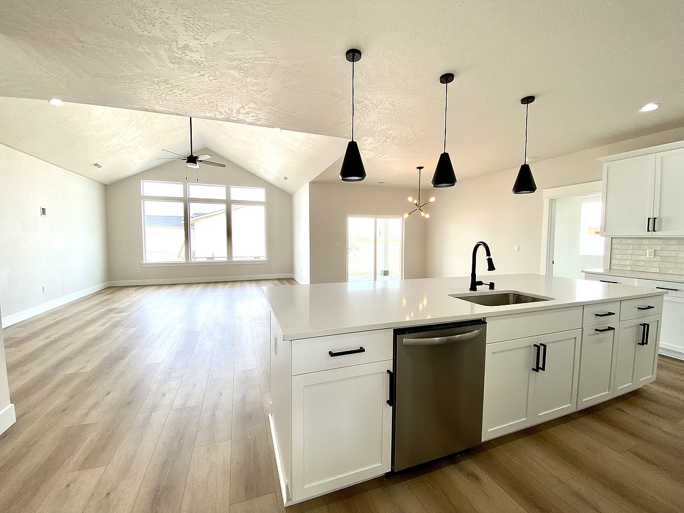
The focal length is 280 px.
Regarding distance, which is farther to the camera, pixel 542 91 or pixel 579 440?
pixel 542 91

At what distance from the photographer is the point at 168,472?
1.58 m

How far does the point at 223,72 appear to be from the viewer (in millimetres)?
2162

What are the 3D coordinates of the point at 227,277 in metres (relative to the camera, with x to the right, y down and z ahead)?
(-3.41, 0.63, 8.45)

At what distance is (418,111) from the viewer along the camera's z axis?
288 centimetres

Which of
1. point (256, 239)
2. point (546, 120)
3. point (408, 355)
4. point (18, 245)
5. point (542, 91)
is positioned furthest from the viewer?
point (256, 239)

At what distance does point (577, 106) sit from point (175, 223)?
348 inches

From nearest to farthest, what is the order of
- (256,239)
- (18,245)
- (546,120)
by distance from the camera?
(546,120) < (18,245) < (256,239)

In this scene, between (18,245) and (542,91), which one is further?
(18,245)

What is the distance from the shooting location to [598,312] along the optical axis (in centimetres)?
200

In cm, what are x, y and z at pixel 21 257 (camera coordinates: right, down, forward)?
(-498, 1, 441)

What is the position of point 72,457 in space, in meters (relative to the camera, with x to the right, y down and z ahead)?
(-1.60, 1.19, 1.69)

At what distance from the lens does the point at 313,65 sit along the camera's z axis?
2080mm

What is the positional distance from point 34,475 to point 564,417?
337cm

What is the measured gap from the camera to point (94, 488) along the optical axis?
1.46 m

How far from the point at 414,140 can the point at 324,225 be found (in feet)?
11.3

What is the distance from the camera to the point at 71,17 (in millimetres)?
1604

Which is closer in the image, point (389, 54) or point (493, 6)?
point (493, 6)

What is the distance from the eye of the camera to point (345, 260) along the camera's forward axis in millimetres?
7129

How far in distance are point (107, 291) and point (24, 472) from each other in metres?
6.66

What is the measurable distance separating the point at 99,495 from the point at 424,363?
5.80 ft

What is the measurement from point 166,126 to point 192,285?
4.02m

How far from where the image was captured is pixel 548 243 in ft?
15.1
